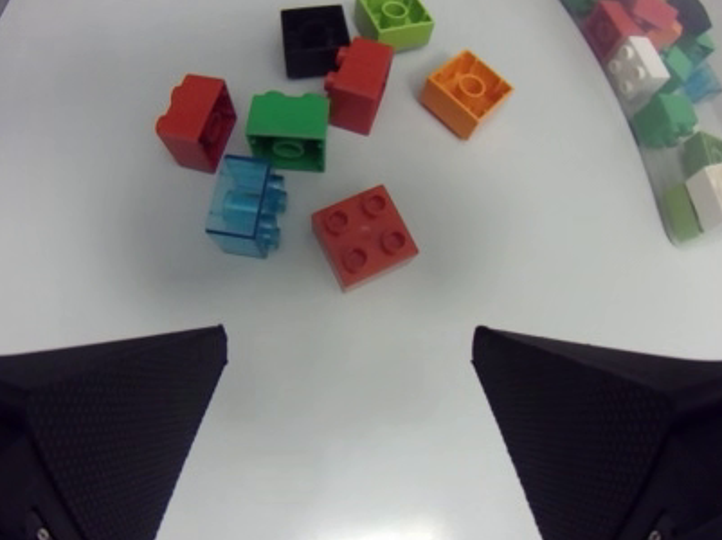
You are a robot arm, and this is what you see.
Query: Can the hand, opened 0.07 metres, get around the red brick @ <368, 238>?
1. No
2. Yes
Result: 2
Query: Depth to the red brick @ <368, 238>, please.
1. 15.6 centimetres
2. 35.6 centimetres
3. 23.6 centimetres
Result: 1
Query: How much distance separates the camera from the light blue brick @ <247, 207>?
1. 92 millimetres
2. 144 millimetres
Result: 2
